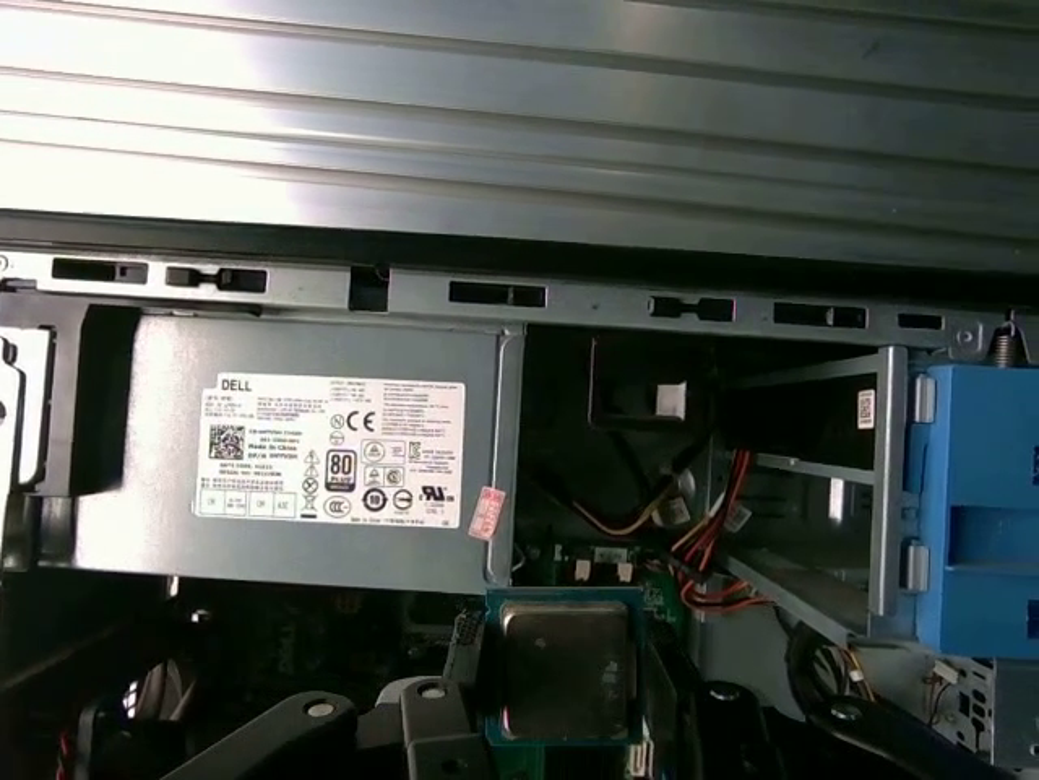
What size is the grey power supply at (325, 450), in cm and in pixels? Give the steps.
True size ≈ 11.3 cm
Endpoints: (125, 439), (513, 461)
Size in the image = √((513 - 125)² + (461 - 439)²) = 389 px
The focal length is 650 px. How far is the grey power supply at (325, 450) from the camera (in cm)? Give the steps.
Distance = focal length · true size / size in the image = 650 · 11.3 / 389 = 18.9 cm
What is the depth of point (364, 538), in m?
0.187
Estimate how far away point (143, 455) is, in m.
0.186
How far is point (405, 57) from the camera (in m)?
0.351
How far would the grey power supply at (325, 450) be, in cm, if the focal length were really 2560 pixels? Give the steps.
Distance = focal length · true size / size in the image = 2560 · 11.3 / 389 = 74.4 cm
